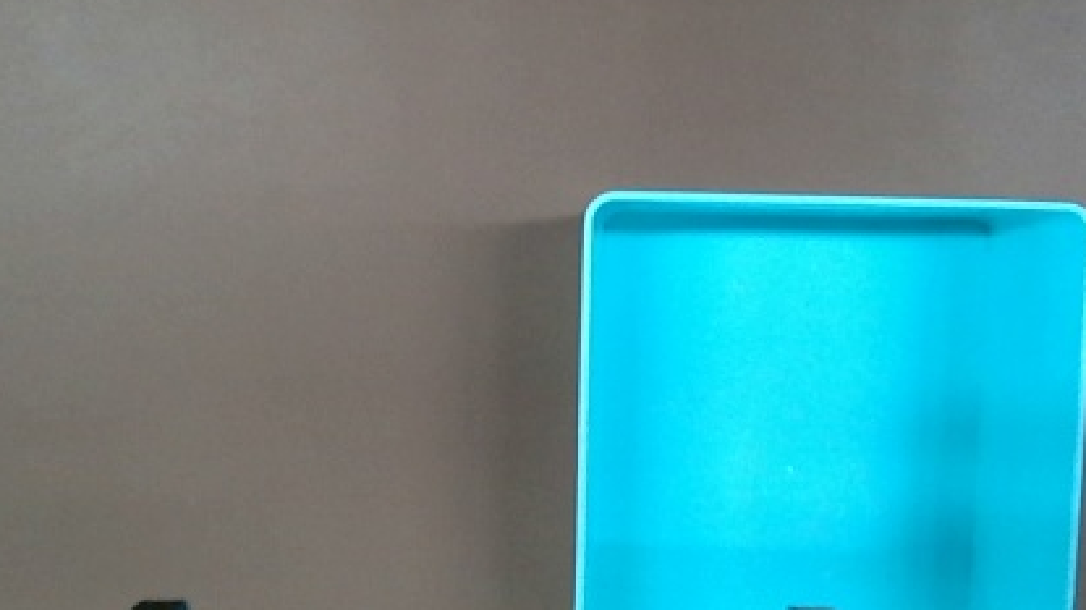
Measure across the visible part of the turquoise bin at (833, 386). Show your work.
Real span ≈ 26.3 cm
Opposite edges: (579, 514), (1076, 526)
Apparent span = sqrt((1076 - 579)^2 + (526 - 514)^2) = 497 px
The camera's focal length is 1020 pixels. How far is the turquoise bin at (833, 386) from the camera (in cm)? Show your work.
Distance from the camera = focal length * real span / apparent span = 1020 * 26.3 / 497 = 54.0 cm
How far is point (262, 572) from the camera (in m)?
0.596
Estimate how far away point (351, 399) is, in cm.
58.9
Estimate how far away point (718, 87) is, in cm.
57.4
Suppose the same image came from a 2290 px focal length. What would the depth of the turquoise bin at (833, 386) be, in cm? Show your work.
Distance from the camera = focal length * real span / apparent span = 2290 * 26.3 / 497 = 121.2 cm
